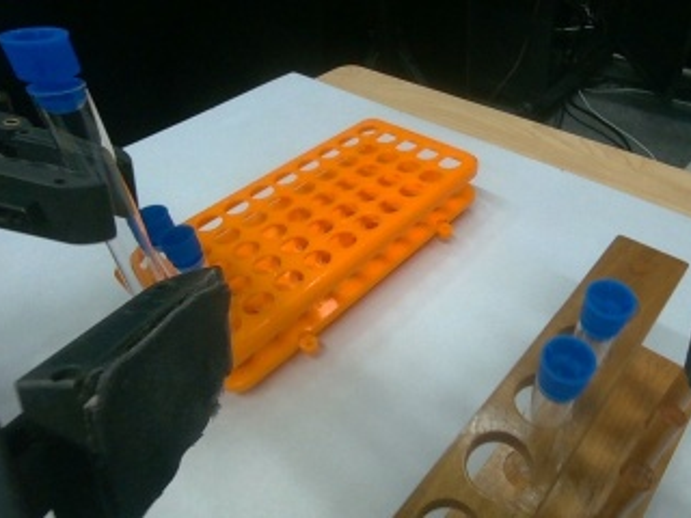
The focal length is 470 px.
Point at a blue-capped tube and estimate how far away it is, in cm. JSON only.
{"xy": [37, 46], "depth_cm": 12.1}
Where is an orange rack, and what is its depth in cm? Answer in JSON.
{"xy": [307, 236], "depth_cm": 30.8}
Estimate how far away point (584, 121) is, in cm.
175.2
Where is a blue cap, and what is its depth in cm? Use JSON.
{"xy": [566, 367], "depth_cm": 14.3}
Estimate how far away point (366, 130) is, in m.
0.416
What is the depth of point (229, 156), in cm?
48.5
